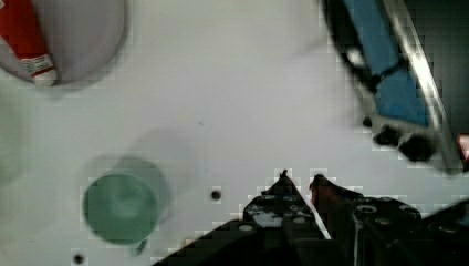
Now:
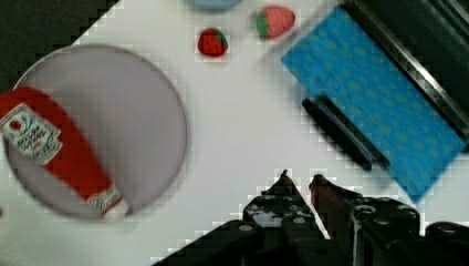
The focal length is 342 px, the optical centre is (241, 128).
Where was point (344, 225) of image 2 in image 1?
on the gripper
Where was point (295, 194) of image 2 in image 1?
on the gripper
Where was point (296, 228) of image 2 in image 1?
on the gripper
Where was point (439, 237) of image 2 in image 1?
on the gripper
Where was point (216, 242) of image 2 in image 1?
on the gripper
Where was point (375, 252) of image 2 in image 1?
on the gripper
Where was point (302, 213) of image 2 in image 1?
on the gripper
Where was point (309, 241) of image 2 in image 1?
on the gripper
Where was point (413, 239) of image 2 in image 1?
on the gripper
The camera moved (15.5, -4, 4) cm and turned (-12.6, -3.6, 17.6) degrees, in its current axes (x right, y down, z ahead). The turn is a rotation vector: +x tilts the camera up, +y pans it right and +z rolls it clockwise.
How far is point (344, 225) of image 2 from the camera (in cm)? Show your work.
Same point in image 1: it moves with the camera, so can't triangulate
Estimated depth: about 13.4 cm
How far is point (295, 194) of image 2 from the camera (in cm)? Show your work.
Same point in image 1: it moves with the camera, so can't triangulate
Estimated depth: about 14.5 cm
